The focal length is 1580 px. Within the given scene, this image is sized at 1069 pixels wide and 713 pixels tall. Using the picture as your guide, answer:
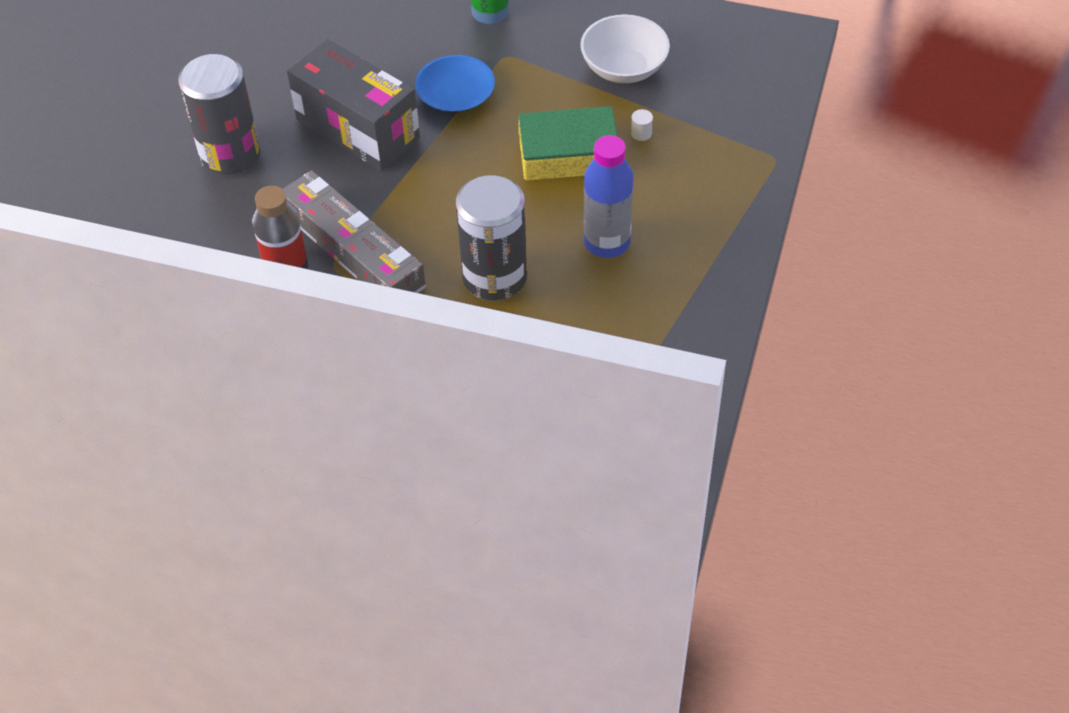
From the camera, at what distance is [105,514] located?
135.7 cm

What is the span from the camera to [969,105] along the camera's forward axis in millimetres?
2870

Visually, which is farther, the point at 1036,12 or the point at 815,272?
the point at 1036,12

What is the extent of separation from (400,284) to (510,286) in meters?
0.110

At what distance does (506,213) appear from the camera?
4.924 feet

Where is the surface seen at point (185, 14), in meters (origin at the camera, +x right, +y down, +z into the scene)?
(-0.410, -0.402, 1.856)

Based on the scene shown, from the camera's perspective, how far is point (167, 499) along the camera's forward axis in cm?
129.9

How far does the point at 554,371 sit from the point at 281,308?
0.602 ft

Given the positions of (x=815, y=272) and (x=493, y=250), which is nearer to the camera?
(x=493, y=250)

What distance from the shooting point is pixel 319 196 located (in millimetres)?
1632

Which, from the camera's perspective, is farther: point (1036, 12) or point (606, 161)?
point (1036, 12)

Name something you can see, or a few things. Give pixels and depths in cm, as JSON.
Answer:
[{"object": "bowl", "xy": [625, 48], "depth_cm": 180.2}, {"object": "cap", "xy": [641, 124], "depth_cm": 170.1}]

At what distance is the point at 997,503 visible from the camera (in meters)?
2.377

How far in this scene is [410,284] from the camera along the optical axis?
1581 millimetres

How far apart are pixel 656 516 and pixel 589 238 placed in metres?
0.565

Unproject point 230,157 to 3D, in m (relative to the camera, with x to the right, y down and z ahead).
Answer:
(-0.323, -0.211, 1.675)

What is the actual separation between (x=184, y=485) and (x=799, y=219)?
5.443ft

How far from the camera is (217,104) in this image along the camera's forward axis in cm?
161.3
